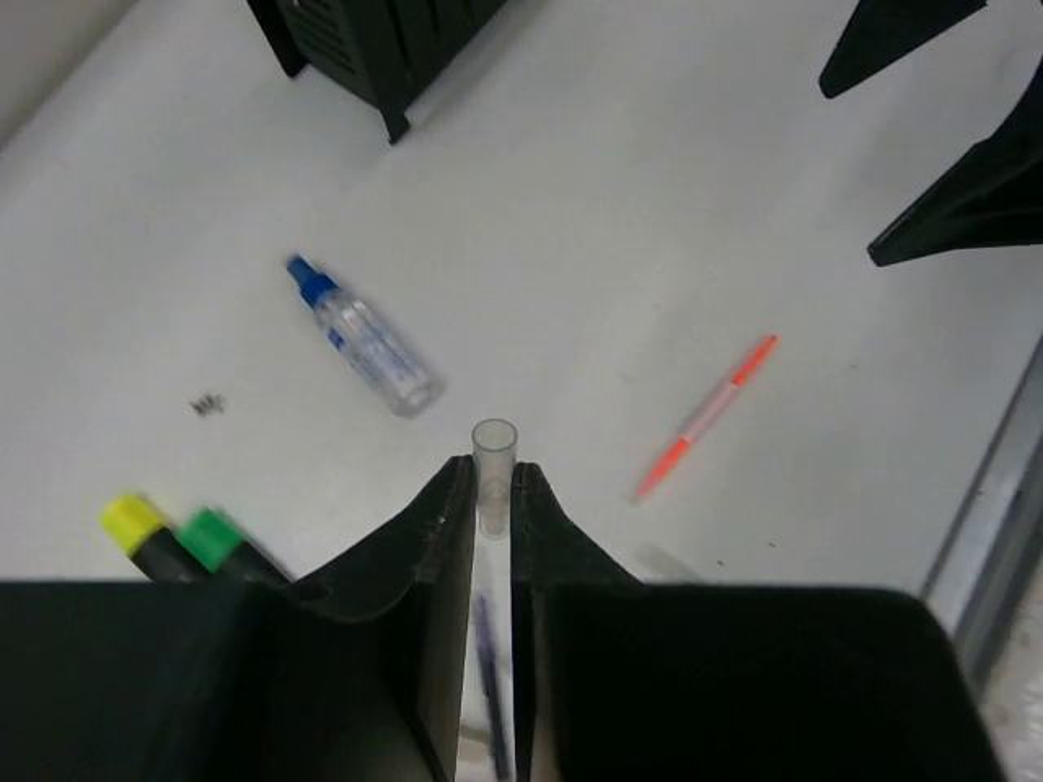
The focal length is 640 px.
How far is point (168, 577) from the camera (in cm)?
37.7
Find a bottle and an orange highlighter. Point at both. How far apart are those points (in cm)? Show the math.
Bottle: at (360, 338), depth ≈ 39.6 cm
Orange highlighter: at (704, 419), depth ≈ 40.1 cm
Gap across the image ≈ 22.1 cm
Depth gap = 40.1 - 39.6 = 0.5 cm
Distance = √(gap across the image² + depth gap²) = √(22.1² + 0.5²) = 22.1 cm
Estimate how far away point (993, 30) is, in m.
0.461
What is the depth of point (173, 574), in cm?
37.7
